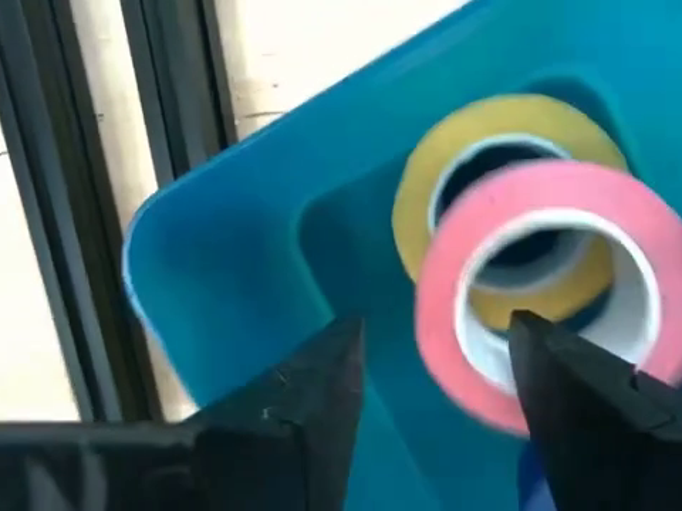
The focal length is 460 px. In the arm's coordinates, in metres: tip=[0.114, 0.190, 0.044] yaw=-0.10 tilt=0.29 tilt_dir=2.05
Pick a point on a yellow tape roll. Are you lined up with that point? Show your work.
Yellow tape roll: at (512, 121)
Going straight down, the gripper lands at: (439, 339)
Gap right in the picture ~ 0.017 m
Gap up in the picture ~ 0.053 m
Picture right, in the arm's axes = (cos(yaw), sin(yaw)) = (cos(-0.10), sin(-0.10)) = (0.995, -0.100)
Picture up, in the arm's axes = (-sin(yaw), cos(yaw)) = (0.100, 0.995)
Move = gap right * picture right + gap up * picture up = 0.017 * (0.995, -0.100) + 0.053 * (0.100, 0.995) = (0.022, 0.051) m
Goal = tip + move = (0.114, 0.190) + (0.022, 0.051) = (0.136, 0.241) m
Distance to move = sqrt(0.022**2 + 0.051**2) = 0.056 m
Lined up (within 0.02 m)? 0.056 >= 0.02, so no
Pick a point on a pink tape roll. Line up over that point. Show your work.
Pink tape roll: at (553, 193)
Going straight down, the gripper lands at: (439, 339)
Gap right in the picture ~ 0.024 m
Gap up in the picture ~ 0.034 m
Picture right, in the arm's axes = (cos(yaw), sin(yaw)) = (cos(-0.10), sin(-0.10)) = (0.995, -0.100)
Picture up, in the arm's axes = (-sin(yaw), cos(yaw)) = (0.100, 0.995)
Move = gap right * picture right + gap up * picture up = 0.024 * (0.995, -0.100) + 0.034 * (0.100, 0.995) = (0.027, 0.031) m
Goal = tip + move = (0.114, 0.190) + (0.027, 0.031) = (0.141, 0.221) m
Distance to move = sqrt(0.027**2 + 0.031**2) = 0.041 m
Lined up before the move (within 0.02 m)? 0.041 >= 0.02, so no
